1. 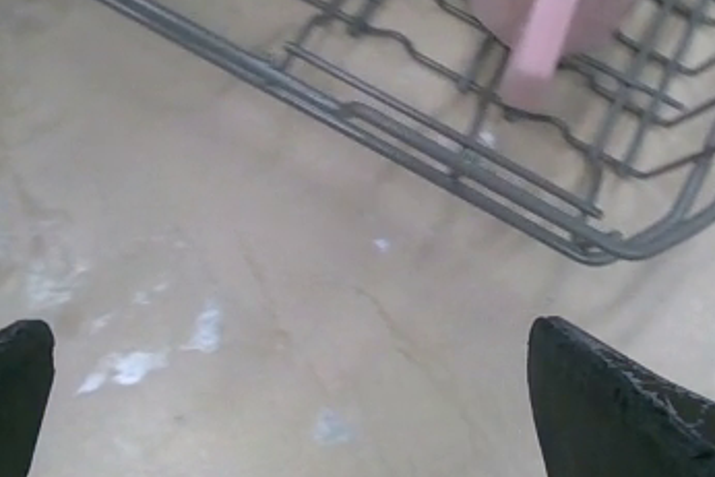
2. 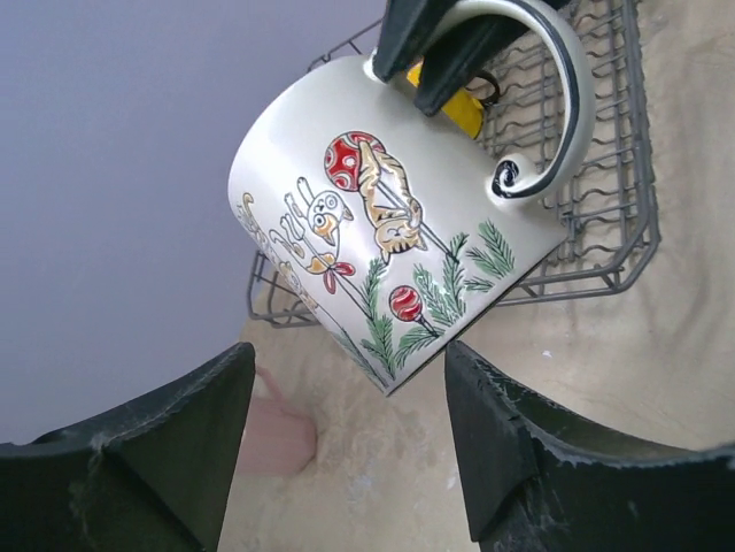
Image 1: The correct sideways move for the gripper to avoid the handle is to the left.
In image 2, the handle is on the right.
